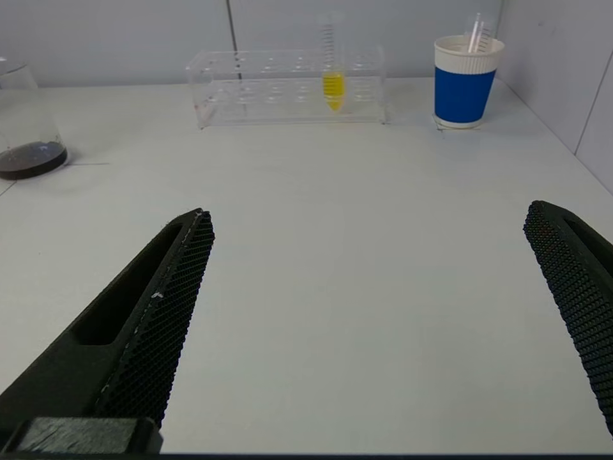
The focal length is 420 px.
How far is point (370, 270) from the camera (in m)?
0.308
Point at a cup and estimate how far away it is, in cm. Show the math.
Pixel: (465, 69)
Endpoints: (469, 52), (469, 127)
Apparent span = 127 − 52 = 75 px
Real span ≈ 8.7 cm
Depth = focal length × real span / apparent span = 420 × 8.7 / 75 = 48.7 cm
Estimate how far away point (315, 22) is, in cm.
62.5
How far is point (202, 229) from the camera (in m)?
0.115
